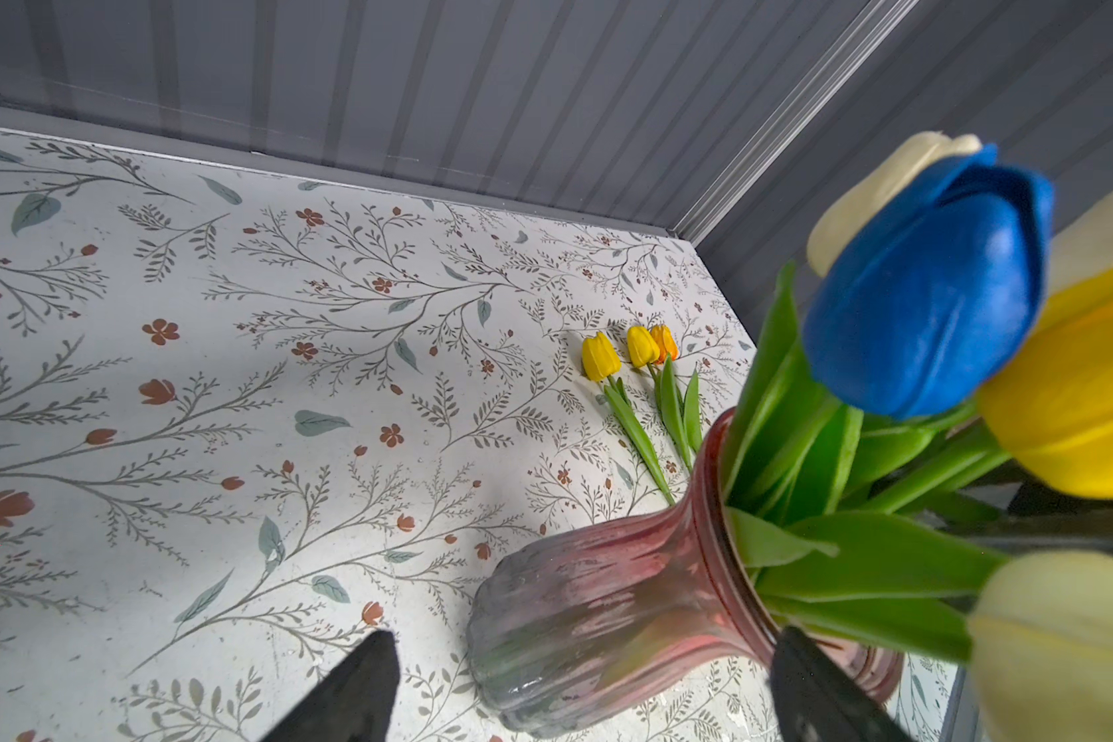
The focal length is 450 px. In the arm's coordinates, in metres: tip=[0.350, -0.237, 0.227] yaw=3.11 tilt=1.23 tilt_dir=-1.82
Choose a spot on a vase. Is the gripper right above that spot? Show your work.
Vase: pixel (620, 602)
Where the gripper would land: (368, 738)
Offset right in the picture ≈ 0.062 m
Offset up in the picture ≈ 0.037 m
Picture right, in the arm's axes = (cos(yaw), sin(yaw)) = (cos(3.11), sin(3.11)) = (-1.000, 0.032)
Picture up, in the arm's axes = (-sin(yaw), cos(yaw)) = (-0.032, -1.000)
Move = offset right × picture right + offset up × picture up = 0.062 × (-1.000, 0.032) + 0.037 × (-0.032, -1.000) = (-0.063, -0.035) m
New position = tip + move = (0.350, -0.237) + (-0.063, -0.035) = (0.287, -0.272) m
Distance to move = √((-0.063)² + (-0.035)²) = 0.072 m
Lined up (within 0.02 m)? 0.072 ≥ 0.02, so no
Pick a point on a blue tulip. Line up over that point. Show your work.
Blue tulip: pixel (930, 294)
Where the gripper would land: (368, 738)
Offset right in the picture ≈ 0.016 m
Offset up in the picture ≈ 0.036 m
Picture right, in the arm's axes = (cos(yaw), sin(yaw)) = (cos(3.11), sin(3.11)) = (-1.000, 0.032)
Picture up, in the arm's axes = (-sin(yaw), cos(yaw)) = (-0.032, -1.000)
Move = offset right × picture right + offset up × picture up = 0.016 × (-1.000, 0.032) + 0.036 × (-0.032, -1.000) = (-0.017, -0.035) m
New position = tip + move = (0.350, -0.237) + (-0.017, -0.035) = (0.333, -0.272) m
Distance to move = √((-0.017)² + (-0.035)²) = 0.039 m
Lined up already (within 0.02 m)? 0.039 ≥ 0.02, so no
